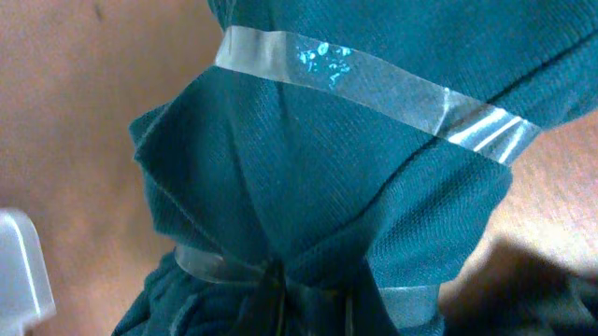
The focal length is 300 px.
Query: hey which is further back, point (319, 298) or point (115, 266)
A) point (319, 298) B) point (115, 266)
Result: B
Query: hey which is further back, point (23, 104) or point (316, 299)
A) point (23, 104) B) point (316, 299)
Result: A
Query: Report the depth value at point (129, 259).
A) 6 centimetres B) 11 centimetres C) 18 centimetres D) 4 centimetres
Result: C
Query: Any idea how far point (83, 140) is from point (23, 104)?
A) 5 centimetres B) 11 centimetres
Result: A
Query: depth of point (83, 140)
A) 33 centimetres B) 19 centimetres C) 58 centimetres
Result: B
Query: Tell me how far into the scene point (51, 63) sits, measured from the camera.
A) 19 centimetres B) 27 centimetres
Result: A
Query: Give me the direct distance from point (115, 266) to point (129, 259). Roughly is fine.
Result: 1 centimetre.
